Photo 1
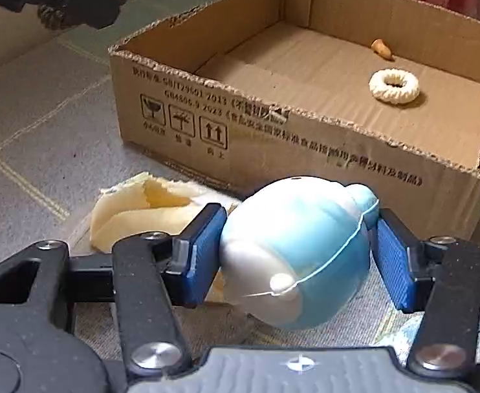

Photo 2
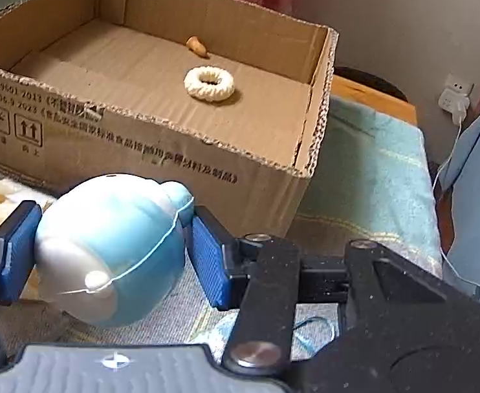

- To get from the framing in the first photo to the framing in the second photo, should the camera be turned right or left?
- Right
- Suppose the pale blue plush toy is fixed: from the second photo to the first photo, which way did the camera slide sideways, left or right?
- Left
